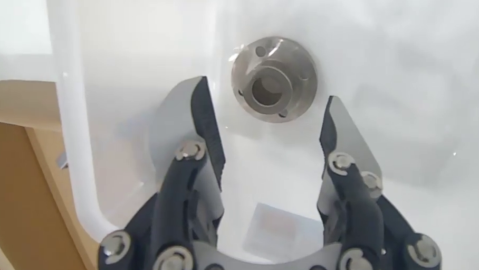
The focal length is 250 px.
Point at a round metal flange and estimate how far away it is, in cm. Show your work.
Position in the image: (273, 77)
Endpoints: (274, 36), (274, 122)
Span in the image = 122 - 36 = 86 px
True span ≈ 5.2 cm
Distance = focal length * true span / span in the image = 250 * 5.2 / 86 = 15.1 cm
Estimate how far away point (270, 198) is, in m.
0.199
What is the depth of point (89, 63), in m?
0.088
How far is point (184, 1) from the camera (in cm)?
13.4
